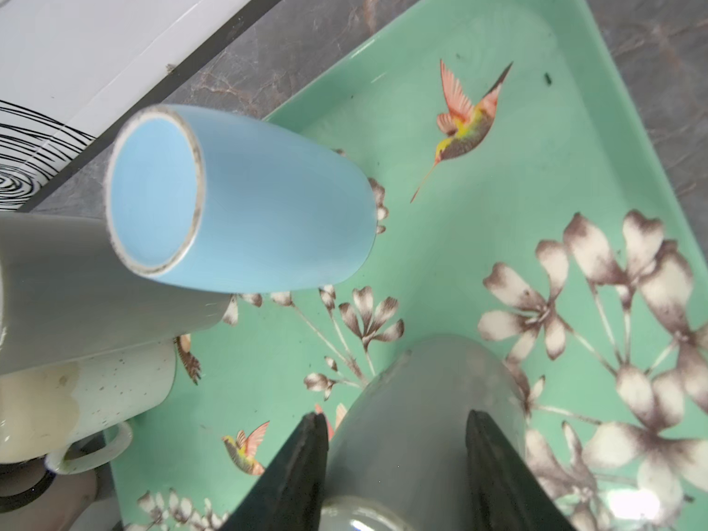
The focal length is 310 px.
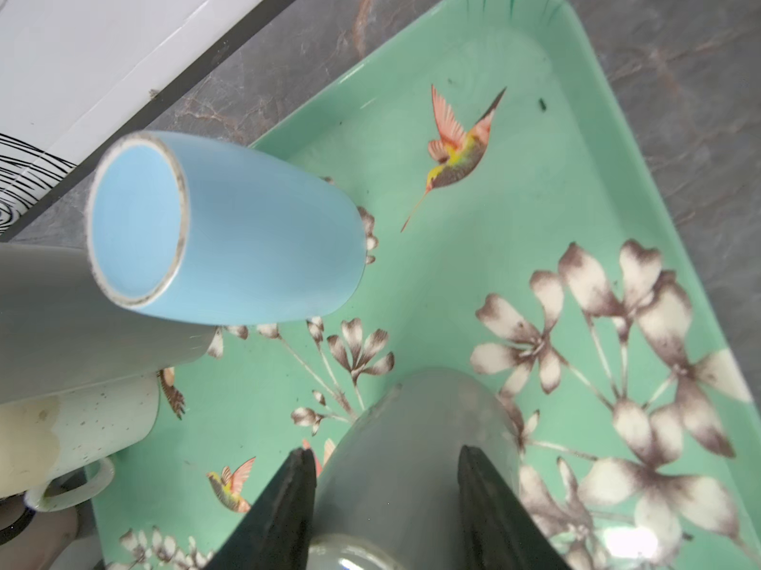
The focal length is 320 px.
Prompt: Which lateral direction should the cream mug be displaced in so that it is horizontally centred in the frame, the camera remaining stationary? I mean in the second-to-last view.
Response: Right.

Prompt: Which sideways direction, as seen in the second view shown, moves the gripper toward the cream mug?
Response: Left.

